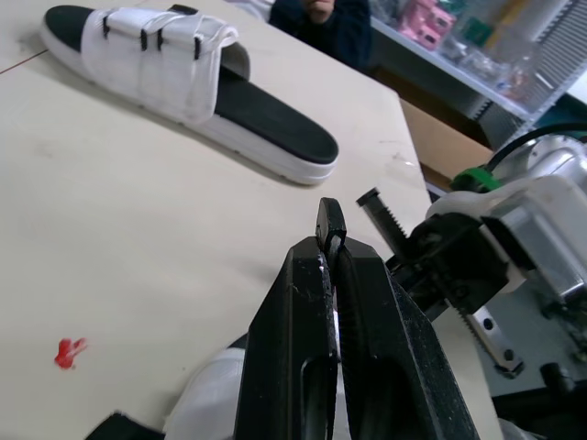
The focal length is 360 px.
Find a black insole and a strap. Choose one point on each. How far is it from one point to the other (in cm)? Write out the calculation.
Black insole: pixel (243, 104), depth ≈ 32.1 cm
Strap: pixel (153, 57), depth ≈ 26.8 cm
Gap across the image ≈ 6.3 cm
Depth gap = 32.1 - 26.8 = 5.3 cm
Total distance = sqrt(gap across the image^2 + depth gap^2) = sqrt(6.3^2 + 5.3^2) = 8.2 cm
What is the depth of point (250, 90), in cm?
34.7
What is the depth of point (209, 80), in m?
0.282
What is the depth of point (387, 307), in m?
0.066
